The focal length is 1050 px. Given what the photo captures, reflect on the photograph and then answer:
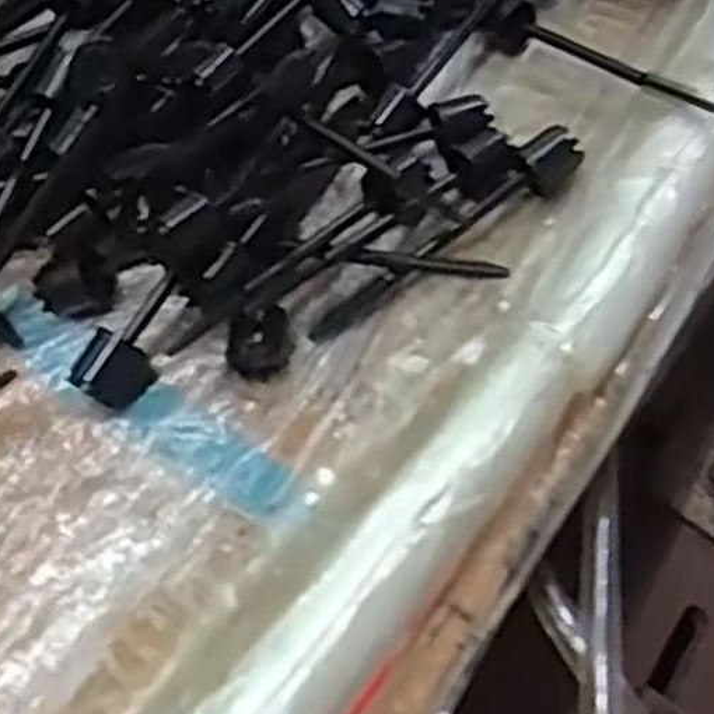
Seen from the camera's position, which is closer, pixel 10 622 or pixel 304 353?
pixel 10 622

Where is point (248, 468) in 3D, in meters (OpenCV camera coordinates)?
(-0.025, 0.025, 0.254)

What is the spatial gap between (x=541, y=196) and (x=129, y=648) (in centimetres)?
15.0

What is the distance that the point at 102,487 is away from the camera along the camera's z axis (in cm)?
26.1

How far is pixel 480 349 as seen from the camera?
25.2 centimetres

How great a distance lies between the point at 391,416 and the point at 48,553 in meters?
0.08

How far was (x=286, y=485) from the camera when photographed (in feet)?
0.83

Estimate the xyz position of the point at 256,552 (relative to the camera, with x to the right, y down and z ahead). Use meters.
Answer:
(-0.022, 0.043, 0.246)

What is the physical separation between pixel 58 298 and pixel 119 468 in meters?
0.05

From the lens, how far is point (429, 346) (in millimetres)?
264

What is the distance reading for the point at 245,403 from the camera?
0.27 metres

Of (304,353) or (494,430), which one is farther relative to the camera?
(304,353)

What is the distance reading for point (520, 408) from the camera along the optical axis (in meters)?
0.24

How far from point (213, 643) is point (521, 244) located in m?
0.12

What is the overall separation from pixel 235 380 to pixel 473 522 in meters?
0.08

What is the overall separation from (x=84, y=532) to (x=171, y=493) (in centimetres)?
2.1

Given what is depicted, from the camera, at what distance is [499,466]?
0.759ft

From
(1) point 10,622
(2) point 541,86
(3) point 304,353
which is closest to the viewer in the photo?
(1) point 10,622

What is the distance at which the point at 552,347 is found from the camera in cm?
24.1

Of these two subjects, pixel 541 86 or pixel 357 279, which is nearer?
pixel 357 279

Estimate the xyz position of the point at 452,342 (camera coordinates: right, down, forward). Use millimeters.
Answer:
(24, -4, 260)

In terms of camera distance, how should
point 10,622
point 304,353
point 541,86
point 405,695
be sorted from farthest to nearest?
1. point 541,86
2. point 304,353
3. point 10,622
4. point 405,695

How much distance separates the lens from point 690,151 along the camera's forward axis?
10.46 inches
